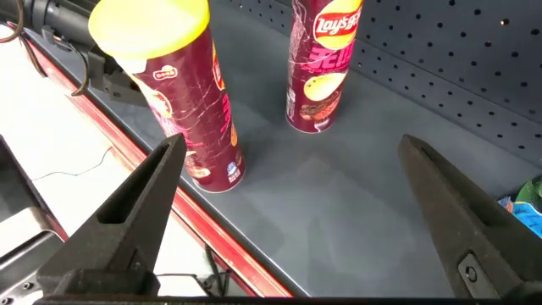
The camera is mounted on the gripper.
The back can at (326, 59) — depth in metres? Digits only.
Answer:
0.250
Under 0.1 m from the camera, the surface at (130, 281)?
Answer:
Yes.
What's the distance to the surface at (381, 175) from the camera position in metres? Digits only.
Answer:
0.324
Tell me which of the surface at (381, 70) and the surface at (292, 275) sits nearer to the lens.
Answer:
surface at (292, 275)
Depth reading at the surface at (215, 181) in metres? Digits only.
Answer:
0.291
Depth check: is the surface at (244, 157) in front of the surface at (231, 146) from the camera's point of view?
Answer:
No.
I want to know how far the surface at (381, 70) is from the back can at (326, 59). I need it in metres. Digits only.
Answer:
0.171
